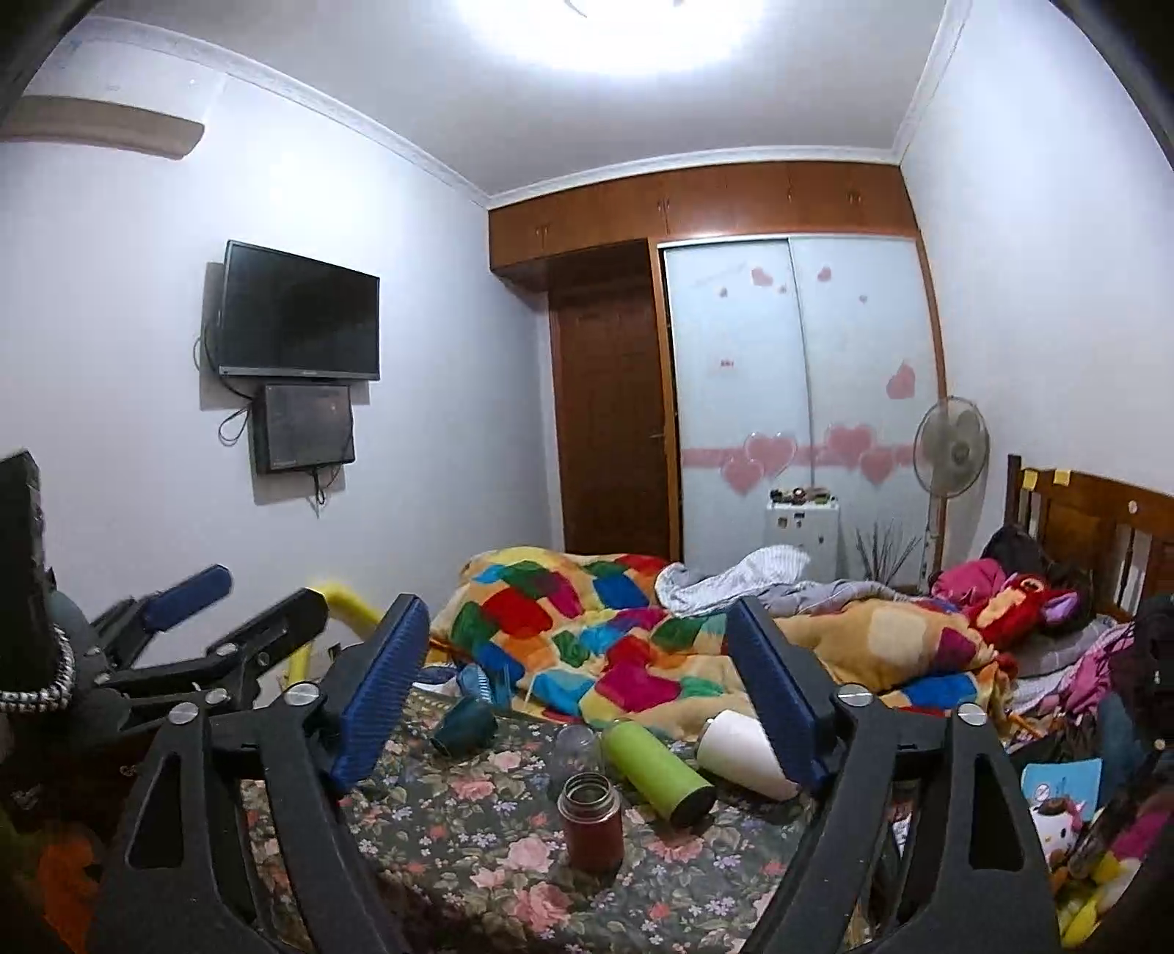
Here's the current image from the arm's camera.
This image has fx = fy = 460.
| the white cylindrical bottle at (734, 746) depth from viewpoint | 44.5 cm |
